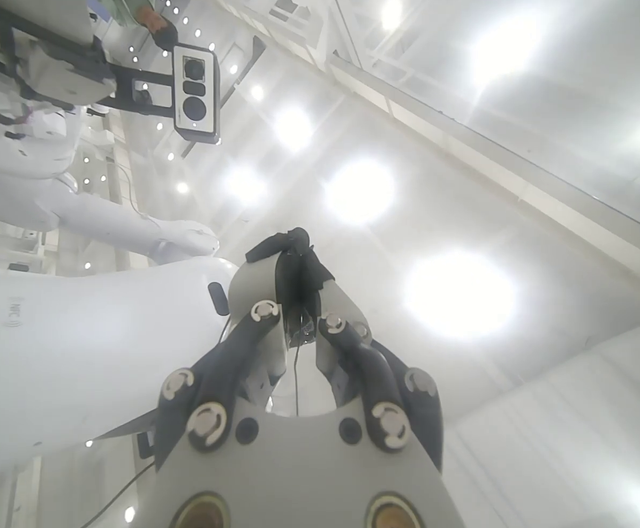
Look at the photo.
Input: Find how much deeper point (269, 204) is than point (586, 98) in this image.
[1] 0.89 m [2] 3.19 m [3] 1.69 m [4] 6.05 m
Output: 3
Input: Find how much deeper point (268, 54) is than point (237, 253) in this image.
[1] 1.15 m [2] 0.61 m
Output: 2
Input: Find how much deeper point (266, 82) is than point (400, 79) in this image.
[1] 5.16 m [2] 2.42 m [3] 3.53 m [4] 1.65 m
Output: 4
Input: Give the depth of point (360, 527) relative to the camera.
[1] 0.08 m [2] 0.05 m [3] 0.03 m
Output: 2
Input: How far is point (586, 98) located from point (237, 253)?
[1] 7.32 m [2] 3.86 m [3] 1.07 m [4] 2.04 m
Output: 2
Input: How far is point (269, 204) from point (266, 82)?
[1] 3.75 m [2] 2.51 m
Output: 2
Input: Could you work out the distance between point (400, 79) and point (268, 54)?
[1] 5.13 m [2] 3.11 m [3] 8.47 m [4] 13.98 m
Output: 2
